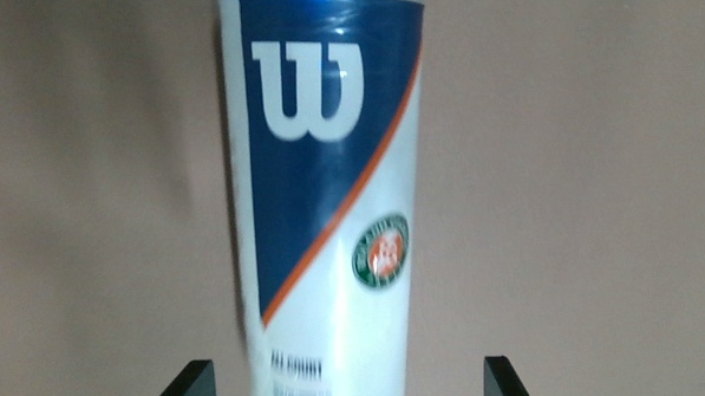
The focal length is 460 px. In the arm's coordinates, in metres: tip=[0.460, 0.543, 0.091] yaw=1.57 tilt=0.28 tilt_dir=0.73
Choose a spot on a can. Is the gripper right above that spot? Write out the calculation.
Can: pixel (321, 44)
Spot straight below the gripper: (343, 331)
Error right in the picture ≈ -0.003 m
Error up in the picture ≈ 0.109 m
Picture right, in the arm's axes = (cos(yaw), sin(yaw)) = (cos(1.57), sin(1.57)) = (0.001, 1.000)
Picture up, in the arm's axes = (-sin(yaw), cos(yaw)) = (-1.000, 0.001)
Move = error right · picture right + error up · picture up = -0.003 · (0.001, 1.000) + 0.109 · (-1.000, 0.001) = (-0.109, -0.003) m
New position = tip + move = (0.460, 0.543) + (-0.109, -0.003) = (0.351, 0.540) m
Distance to move = √((-0.109)² + (-0.003)²) = 0.109 m
Lined up (within 0.02 m)? 0.109 ≥ 0.02, so no
